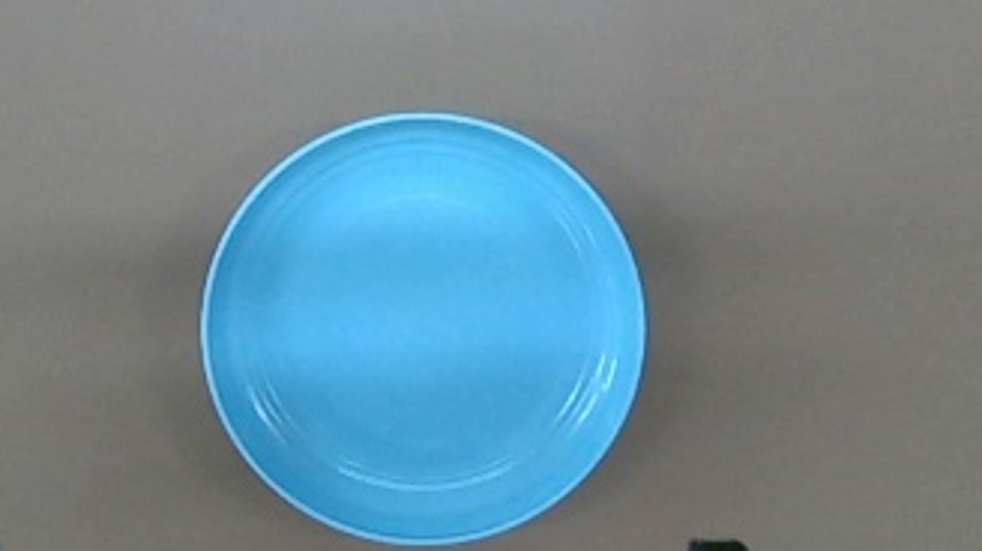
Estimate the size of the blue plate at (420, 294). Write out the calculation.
Actual size ≈ 19.6 cm
Edges: (205, 329), (645, 329)
Size in the image = 645 − 205 = 440 px
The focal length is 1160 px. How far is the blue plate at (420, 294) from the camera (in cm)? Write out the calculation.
Depth = focal length × actual size / size in the image = 1160 × 19.6 / 440 = 51.7 cm
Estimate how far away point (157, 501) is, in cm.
54.9
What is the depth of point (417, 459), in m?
0.54
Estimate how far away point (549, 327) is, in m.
0.53
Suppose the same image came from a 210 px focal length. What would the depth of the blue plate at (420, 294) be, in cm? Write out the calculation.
Depth = focal length × actual size / size in the image = 210 × 19.6 / 440 = 9.4 cm
